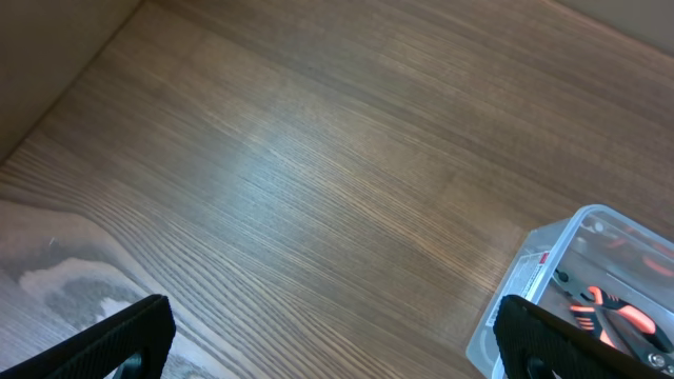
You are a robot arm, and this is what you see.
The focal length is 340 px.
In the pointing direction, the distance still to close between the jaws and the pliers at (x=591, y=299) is 202 mm.
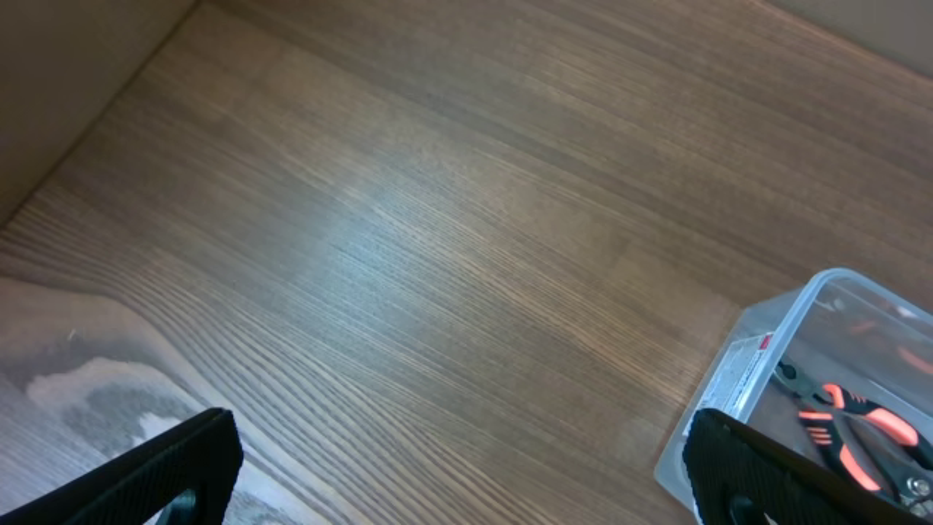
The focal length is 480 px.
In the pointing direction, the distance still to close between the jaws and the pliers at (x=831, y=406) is 207 mm.
